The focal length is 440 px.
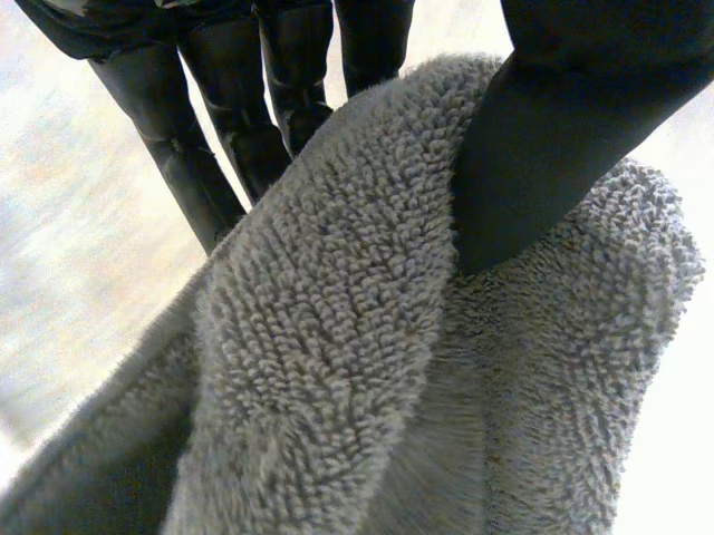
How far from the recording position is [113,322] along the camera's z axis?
51.3 centimetres

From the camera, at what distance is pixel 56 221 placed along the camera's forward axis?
492mm

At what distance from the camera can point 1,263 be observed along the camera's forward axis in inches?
18.96

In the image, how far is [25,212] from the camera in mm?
484

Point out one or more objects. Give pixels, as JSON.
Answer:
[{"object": "towel", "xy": [368, 369]}]

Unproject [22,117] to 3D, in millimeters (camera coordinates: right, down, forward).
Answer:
(-369, -170, 478)

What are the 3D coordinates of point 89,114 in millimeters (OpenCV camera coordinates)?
(-305, -179, 494)

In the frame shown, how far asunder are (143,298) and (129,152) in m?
0.172

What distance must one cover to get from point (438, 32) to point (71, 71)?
0.454m

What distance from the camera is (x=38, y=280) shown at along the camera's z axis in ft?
1.612

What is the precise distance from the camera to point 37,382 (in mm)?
497

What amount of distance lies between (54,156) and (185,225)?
158mm

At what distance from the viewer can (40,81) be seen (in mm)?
480

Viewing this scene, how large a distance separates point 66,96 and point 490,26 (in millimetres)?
546

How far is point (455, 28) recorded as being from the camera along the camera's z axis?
1.955 feet
